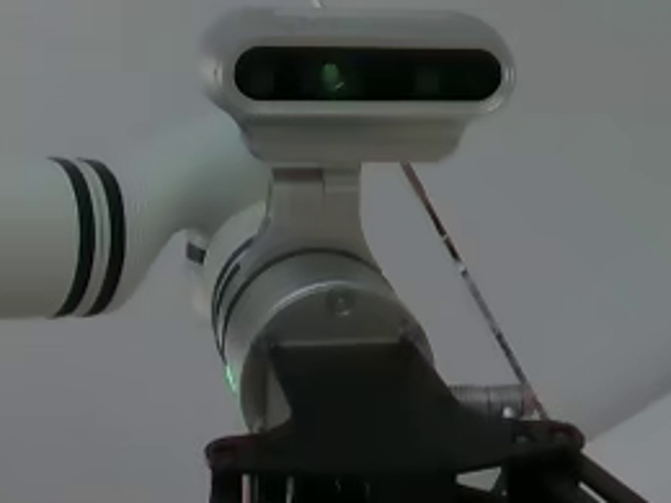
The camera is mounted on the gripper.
If I drew a straight line from pixel <122, 138> to pixel <643, 132>, how long would it be?
A. 0.47 metres B. 0.30 metres C. 0.19 metres
Answer: B
If I drew a straight line from pixel <470, 199> to pixel <592, 37>, how long would it be?
A. 0.12 metres B. 0.22 metres
Answer: A
If I drew a straight line from pixel <561, 243> to pixel <34, 104>, how long would it be?
A. 0.31 metres B. 0.67 metres C. 0.46 metres D. 1.00 metres
Answer: A
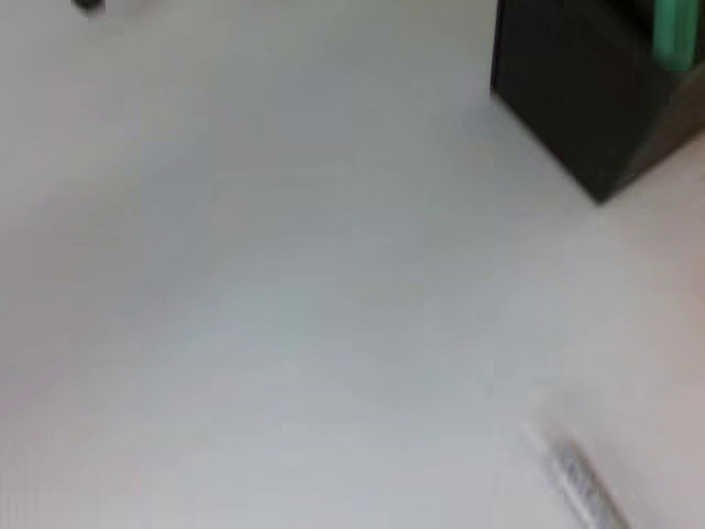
If I drew a straight line from pixel <38, 78> to pixel <541, 180>, how long would it be?
A. 0.25 metres B. 0.41 metres C. 0.16 metres D. 0.66 metres
Answer: A
If I drew a straight line from pixel <473, 430> to pixel <4, 235>, how long would it be?
A. 0.23 metres B. 0.41 metres
Answer: A
If I drew a straight line from pixel <476, 166> to pixel <295, 298>, how long would it be?
A. 0.05 metres B. 0.10 metres C. 0.01 metres D. 0.03 metres
Answer: B
